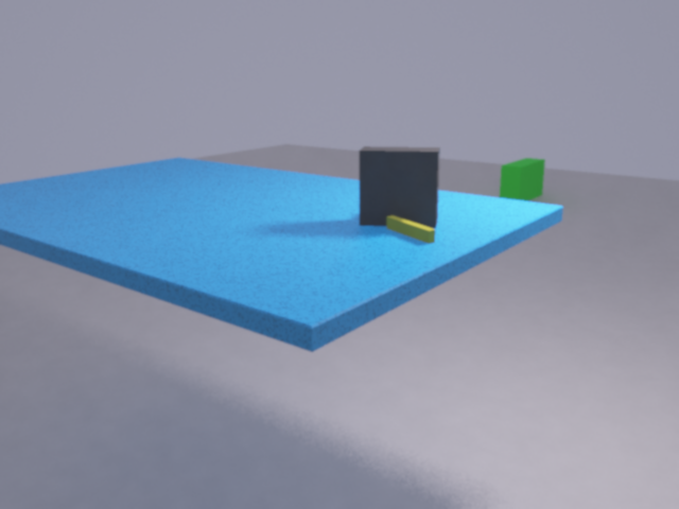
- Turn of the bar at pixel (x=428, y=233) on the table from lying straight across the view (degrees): 59
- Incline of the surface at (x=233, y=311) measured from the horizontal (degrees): 90
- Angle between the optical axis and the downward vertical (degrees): 73
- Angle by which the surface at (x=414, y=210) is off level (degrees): 90
